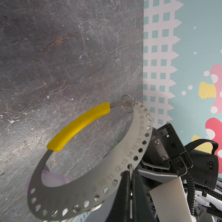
Q: What distance separates the surface at column 39, row 14 from the camera, in mm? Return JSON.
A: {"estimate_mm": 224}
Q: The surface at column 94, row 53 or the surface at column 123, row 166, farther from camera? Return JSON.
A: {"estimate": "surface at column 94, row 53"}
Q: How far from the camera would you say the surface at column 68, row 57 is, in mm? Return JSON.
A: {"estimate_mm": 277}
